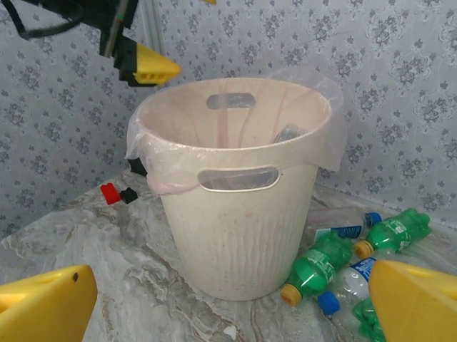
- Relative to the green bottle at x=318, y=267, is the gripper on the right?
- No
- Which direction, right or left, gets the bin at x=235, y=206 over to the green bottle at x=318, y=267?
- Right
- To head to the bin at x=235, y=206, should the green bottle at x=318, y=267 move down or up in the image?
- Up
